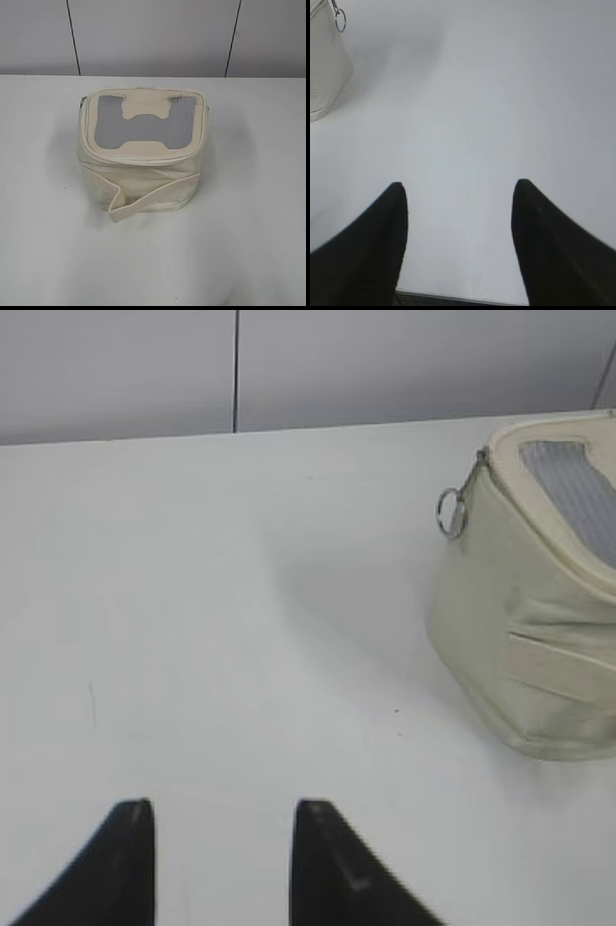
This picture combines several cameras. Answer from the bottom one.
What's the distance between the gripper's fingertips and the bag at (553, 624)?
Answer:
Roughly 12.6 inches
